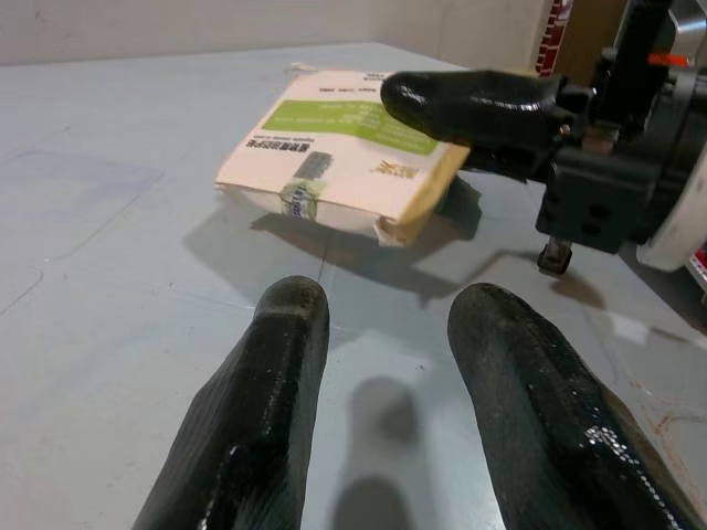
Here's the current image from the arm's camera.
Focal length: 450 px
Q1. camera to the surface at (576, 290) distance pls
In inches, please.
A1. 7.9 in.

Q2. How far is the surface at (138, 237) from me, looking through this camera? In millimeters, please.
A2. 222 mm.

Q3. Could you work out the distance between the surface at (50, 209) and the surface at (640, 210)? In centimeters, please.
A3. 27.5 cm.

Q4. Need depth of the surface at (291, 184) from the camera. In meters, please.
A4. 0.180 m.

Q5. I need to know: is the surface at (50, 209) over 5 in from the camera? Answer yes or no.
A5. Yes.

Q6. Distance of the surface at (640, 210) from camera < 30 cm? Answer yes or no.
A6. Yes.

